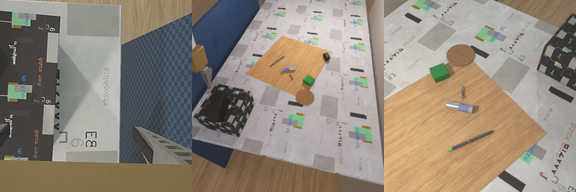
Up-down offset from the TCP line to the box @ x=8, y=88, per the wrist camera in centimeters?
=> Up: 1.7 cm.
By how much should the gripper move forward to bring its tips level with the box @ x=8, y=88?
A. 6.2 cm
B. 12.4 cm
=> A
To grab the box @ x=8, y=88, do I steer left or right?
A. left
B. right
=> A
